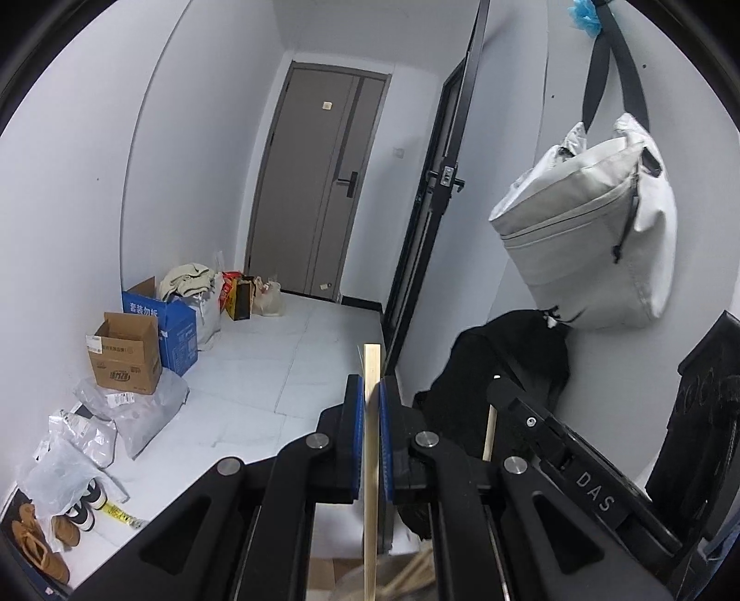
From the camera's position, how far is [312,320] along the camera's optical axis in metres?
2.07

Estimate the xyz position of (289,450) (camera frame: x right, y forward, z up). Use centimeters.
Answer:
(-2.3, 7.4, -3.9)

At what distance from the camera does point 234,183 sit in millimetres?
1795

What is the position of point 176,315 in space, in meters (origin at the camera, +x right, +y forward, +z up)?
(-0.818, 1.019, 0.000)

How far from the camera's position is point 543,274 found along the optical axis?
267 millimetres

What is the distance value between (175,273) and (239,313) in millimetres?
641

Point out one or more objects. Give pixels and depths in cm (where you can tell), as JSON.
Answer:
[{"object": "flat pale wooden utensil handle", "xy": [371, 365], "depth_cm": 13.0}, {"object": "blue box", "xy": [178, 333], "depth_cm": 101.1}, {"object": "grey door", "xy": [319, 185], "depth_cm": 213.1}, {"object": "thin wooden stick", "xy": [489, 432]}, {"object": "white bag", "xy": [588, 231], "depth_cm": 19.9}]

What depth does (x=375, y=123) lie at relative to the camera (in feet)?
6.36

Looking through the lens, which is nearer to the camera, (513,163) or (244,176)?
(513,163)

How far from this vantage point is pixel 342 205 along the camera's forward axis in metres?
2.20

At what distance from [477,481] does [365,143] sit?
7.915ft

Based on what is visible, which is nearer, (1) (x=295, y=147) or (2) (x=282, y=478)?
(2) (x=282, y=478)

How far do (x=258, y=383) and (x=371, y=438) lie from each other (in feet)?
4.14

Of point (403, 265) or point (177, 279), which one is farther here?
point (403, 265)

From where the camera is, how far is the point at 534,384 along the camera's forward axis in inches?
13.08

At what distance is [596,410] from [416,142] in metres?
2.31

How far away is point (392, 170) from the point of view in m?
2.09

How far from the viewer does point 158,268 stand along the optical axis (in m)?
1.13
